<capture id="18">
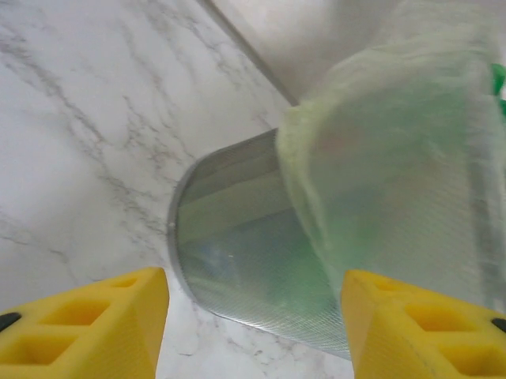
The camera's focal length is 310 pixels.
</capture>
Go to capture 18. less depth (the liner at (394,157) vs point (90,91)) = the liner at (394,157)
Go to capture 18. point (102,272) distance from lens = 277 mm
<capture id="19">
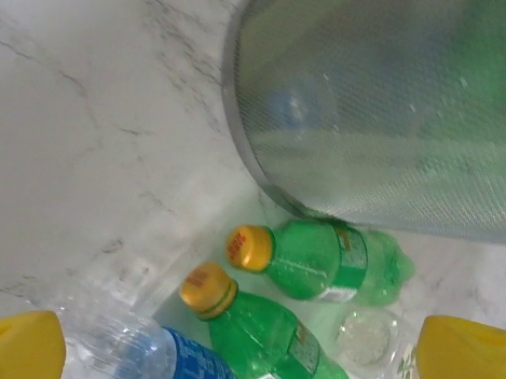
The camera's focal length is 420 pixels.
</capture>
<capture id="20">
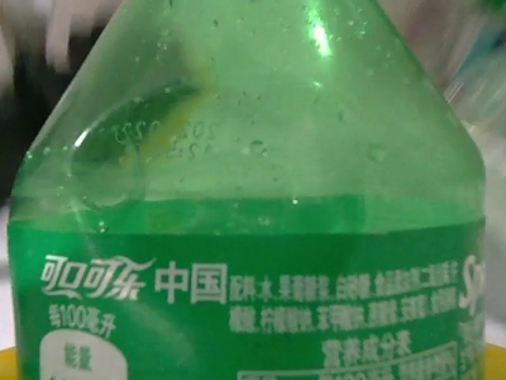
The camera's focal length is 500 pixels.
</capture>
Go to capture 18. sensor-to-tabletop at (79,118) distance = 279 mm
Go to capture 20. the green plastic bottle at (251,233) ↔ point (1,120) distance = 205 mm
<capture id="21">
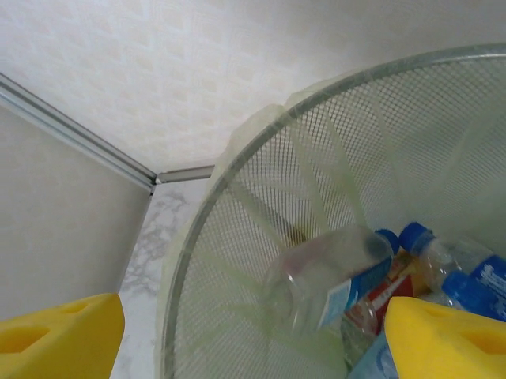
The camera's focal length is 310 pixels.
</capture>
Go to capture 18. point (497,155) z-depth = 131 mm
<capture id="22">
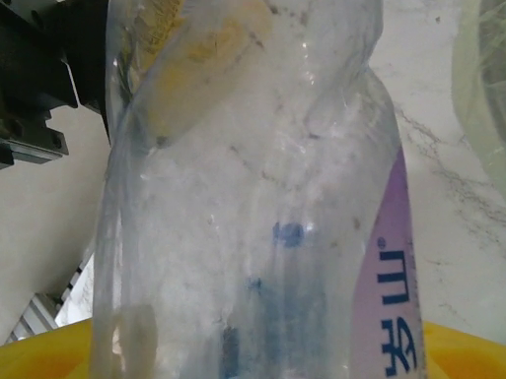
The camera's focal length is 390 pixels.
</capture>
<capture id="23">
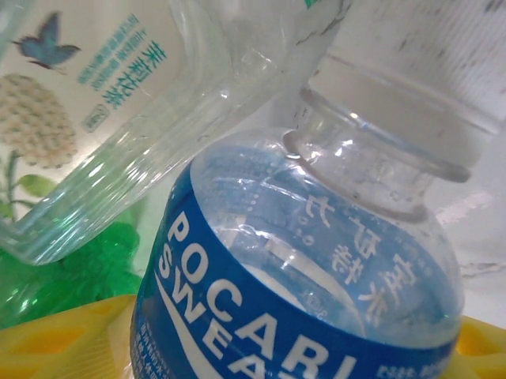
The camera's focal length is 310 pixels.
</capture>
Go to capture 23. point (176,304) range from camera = 63 mm
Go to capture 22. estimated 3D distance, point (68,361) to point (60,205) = 622 mm
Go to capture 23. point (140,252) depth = 158 mm
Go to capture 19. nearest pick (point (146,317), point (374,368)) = point (146,317)
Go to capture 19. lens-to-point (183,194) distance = 281 mm
